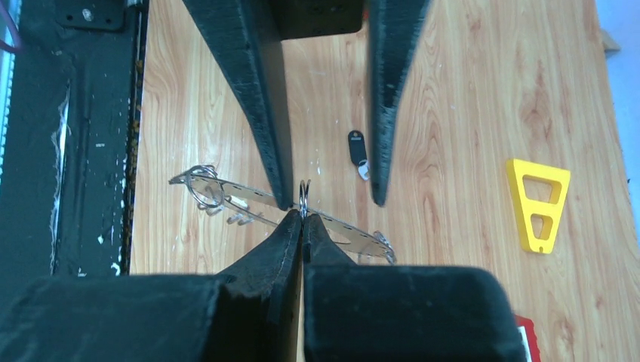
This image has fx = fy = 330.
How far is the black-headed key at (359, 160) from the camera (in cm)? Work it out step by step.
Real span: about 6.5 cm
Endpoints: (354, 129), (362, 178)
Span in the image = sqrt((362 - 354)^2 + (178 - 129)^2) = 50 px
Depth = focal length * real span / span in the image = 330 * 6.5 / 50 = 42.9 cm
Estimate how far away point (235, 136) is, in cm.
39.3
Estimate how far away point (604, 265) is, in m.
0.469
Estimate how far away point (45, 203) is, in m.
0.339
